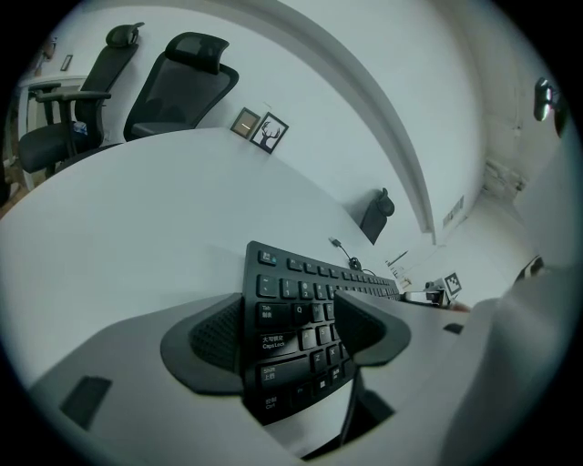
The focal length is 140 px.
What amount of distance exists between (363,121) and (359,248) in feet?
2.71

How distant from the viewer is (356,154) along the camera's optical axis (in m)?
0.82

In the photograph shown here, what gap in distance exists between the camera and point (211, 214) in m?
0.14

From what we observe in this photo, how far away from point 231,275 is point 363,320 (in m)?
0.11

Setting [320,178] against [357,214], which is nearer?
[320,178]

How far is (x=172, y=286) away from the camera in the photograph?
73 mm

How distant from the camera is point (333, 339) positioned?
103mm

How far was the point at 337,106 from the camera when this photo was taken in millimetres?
622

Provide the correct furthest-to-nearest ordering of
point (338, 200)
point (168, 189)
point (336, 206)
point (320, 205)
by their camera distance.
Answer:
point (338, 200), point (336, 206), point (320, 205), point (168, 189)

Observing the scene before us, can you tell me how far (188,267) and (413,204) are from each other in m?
1.81

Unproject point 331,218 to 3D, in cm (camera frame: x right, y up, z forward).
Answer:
(14.9, 4.7, 49.5)

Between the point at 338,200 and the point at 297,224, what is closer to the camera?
the point at 297,224

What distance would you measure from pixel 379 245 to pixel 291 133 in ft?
5.12

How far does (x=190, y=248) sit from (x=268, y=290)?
7.5cm

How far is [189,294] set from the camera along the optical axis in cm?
7.8

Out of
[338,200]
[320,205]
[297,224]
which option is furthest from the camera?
[338,200]

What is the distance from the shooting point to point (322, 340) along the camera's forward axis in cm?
9.9

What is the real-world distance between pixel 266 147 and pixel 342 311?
0.86 m

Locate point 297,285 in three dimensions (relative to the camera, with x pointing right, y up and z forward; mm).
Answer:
(6, -46, 112)

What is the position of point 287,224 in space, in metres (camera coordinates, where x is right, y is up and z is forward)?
(-0.006, 0.013, 0.249)

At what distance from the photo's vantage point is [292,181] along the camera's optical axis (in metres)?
0.54

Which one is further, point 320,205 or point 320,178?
point 320,178

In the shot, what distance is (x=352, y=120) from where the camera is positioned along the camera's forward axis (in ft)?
2.23
